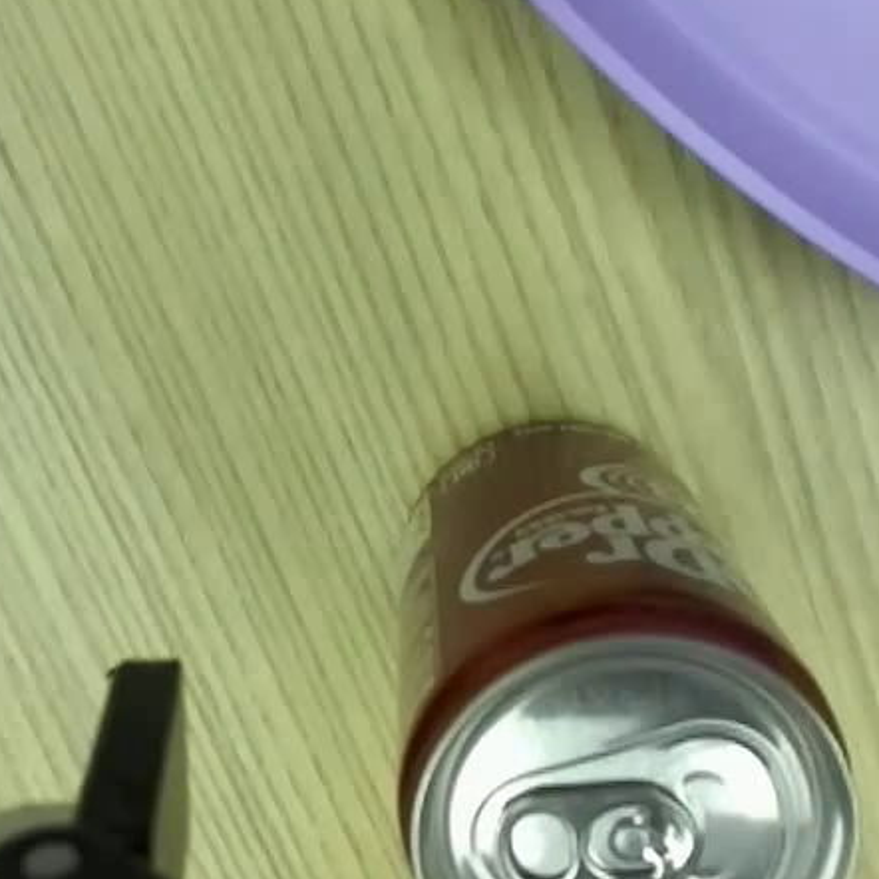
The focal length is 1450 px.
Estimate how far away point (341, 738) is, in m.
0.290
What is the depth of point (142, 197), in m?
0.259
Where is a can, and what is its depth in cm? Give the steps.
Pixel: (621, 778)
Opposite edges: (412, 721), (834, 721)
Apparent size = 834 − 412 = 422 px
Actual size ≈ 5.0 cm
Depth = focal length × actual size / apparent size = 1450 × 5.0 / 422 = 17.2 cm
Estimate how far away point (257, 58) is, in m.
0.250
